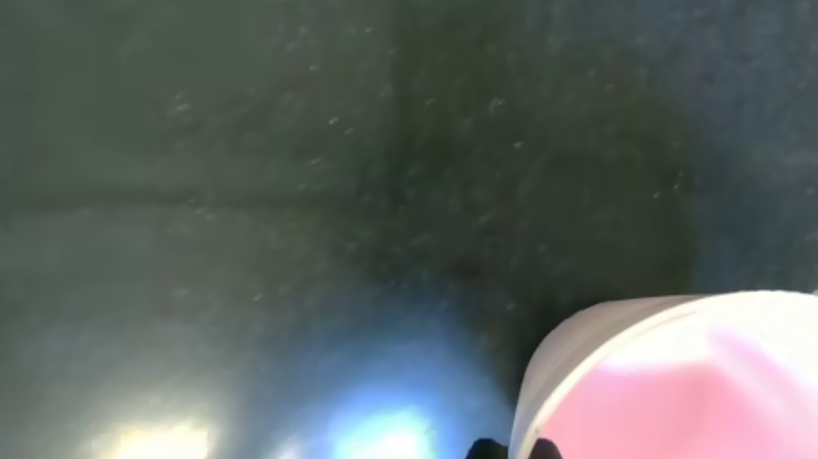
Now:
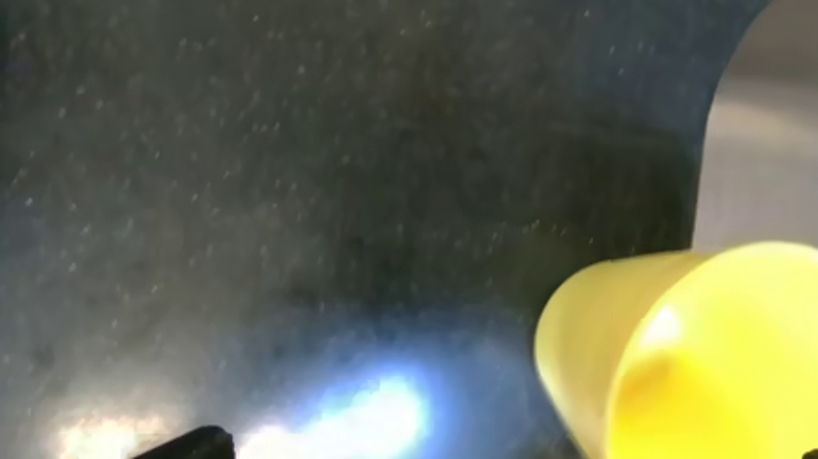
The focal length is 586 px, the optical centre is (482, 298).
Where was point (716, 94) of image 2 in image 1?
hidden
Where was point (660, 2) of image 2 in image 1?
hidden
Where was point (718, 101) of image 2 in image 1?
hidden
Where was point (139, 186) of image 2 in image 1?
out of view
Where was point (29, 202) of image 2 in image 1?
out of view
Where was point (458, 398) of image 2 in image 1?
out of view
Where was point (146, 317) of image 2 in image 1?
out of view
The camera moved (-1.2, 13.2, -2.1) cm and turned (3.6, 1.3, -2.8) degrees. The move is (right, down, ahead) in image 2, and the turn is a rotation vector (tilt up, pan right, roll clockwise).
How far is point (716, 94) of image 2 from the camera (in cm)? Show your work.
Same point in image 1: hidden, so can't triangulate
Depth ≈ 21.3 cm
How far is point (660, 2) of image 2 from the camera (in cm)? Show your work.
Same point in image 1: hidden, so can't triangulate
Depth ≈ 20.1 cm
